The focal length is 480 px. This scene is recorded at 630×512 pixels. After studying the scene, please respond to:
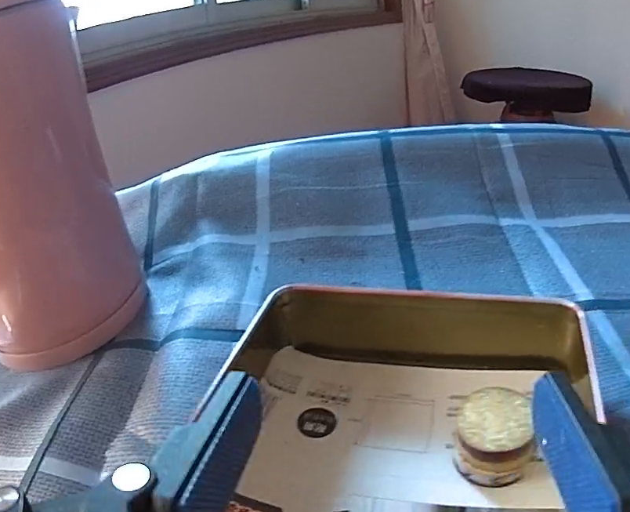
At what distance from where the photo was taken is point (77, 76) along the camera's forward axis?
27.3 centimetres

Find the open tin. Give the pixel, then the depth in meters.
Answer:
[432,304], 0.218 meters

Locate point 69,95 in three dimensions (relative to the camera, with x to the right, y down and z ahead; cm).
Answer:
(-16.0, -9.9, 26.5)

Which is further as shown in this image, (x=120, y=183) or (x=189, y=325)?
(x=120, y=183)

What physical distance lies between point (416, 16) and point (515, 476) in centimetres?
238.4

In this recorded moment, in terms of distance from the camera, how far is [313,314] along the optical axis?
24.7 centimetres

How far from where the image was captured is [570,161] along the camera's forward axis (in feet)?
1.203

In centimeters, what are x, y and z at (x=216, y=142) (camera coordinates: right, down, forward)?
(-29.8, -33.3, 137.9)

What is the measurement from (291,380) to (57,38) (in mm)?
247

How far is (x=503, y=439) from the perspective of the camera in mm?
159

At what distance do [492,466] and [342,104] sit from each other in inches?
74.48

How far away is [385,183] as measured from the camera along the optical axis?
0.375 metres

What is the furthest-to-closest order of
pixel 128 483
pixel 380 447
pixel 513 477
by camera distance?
pixel 380 447 → pixel 513 477 → pixel 128 483

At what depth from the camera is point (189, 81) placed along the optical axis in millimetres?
1238

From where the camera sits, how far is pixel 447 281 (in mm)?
304

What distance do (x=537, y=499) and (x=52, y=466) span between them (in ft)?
0.736

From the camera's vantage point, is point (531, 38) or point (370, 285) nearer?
point (370, 285)

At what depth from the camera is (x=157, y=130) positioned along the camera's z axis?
118.6 cm
